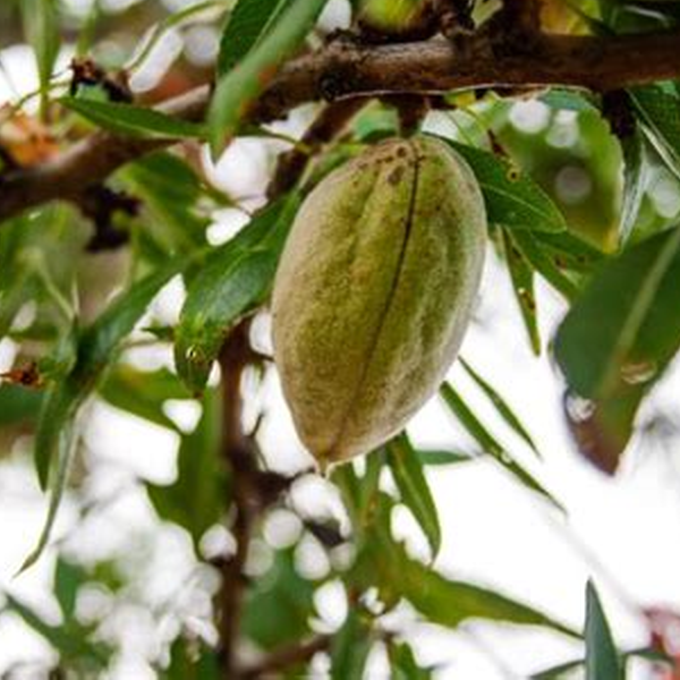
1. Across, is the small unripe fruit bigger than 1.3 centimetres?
yes
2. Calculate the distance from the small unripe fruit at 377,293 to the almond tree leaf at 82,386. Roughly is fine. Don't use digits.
seven centimetres
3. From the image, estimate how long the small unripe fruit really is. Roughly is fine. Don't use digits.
four centimetres
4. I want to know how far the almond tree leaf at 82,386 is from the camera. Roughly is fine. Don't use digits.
thirty-three centimetres
